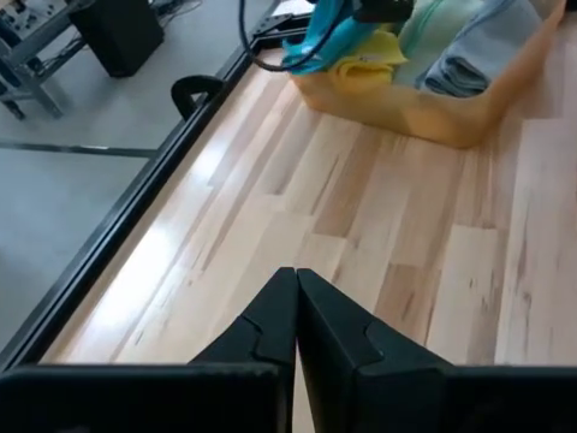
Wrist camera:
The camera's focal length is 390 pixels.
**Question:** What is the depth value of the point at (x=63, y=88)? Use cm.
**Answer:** 362 cm

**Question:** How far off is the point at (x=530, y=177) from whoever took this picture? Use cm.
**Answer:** 37 cm

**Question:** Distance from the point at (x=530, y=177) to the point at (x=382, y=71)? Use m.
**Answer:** 0.19 m

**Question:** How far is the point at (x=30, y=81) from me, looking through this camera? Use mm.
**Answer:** 3147 mm

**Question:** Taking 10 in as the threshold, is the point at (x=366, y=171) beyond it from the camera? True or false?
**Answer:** true

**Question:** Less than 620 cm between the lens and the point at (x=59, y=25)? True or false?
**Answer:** true

